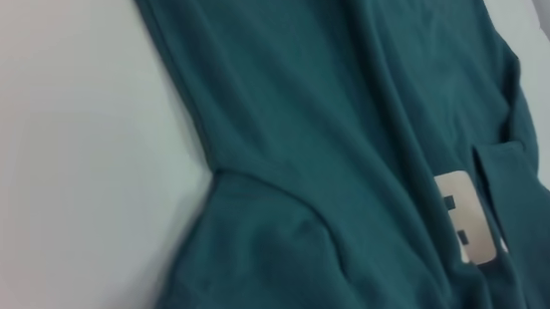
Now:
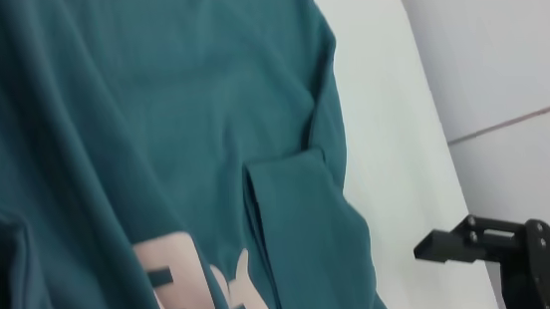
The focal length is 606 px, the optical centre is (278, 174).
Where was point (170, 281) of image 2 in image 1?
[454, 207]
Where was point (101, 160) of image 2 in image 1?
[407, 116]
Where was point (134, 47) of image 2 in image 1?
[399, 49]
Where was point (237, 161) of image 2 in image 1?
[466, 140]
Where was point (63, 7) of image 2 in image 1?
[381, 12]
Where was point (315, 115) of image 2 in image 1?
[512, 116]
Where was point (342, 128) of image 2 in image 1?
[534, 128]
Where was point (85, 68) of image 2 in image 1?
[394, 53]
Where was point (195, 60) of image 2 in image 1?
[432, 64]
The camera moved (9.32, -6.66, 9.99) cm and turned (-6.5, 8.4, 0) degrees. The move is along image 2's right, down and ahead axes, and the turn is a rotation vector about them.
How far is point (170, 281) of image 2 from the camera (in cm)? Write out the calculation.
Same point in image 1: (454, 207)
Lens distortion: small
With the camera's turn undone = (454, 207) rotated by (6.5, -8.4, 0) degrees = (361, 138)
Parallax in x = 361 - 170 = 191 px
Pixels from centre = 361 - 278 = 83 px
Depth = (focal length · move right - pixels from centre · move ahead) / parallax = (606 · 9.32 - 83 · 9.99) / 191 = (5647.92 - 829.17) / 191 = 4818.75 / 191 = 25.2 cm
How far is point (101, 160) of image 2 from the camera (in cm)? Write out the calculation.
Same point in image 1: (407, 116)
Lens distortion: small
With the camera's turn undone = (407, 116) rotated by (6.5, -8.4, 0) degrees = (318, 47)
Parallax in x = 318 - 101 = 217 px
Pixels from centre = 318 - 278 = 40 px
Depth = (focal length · move right - pixels from centre · move ahead) / parallax = (606 · 9.32 - 40 · 9.99) / 217 = (5647.92 - 399.6) / 217 = 5248.32 / 217 = 24.2 cm
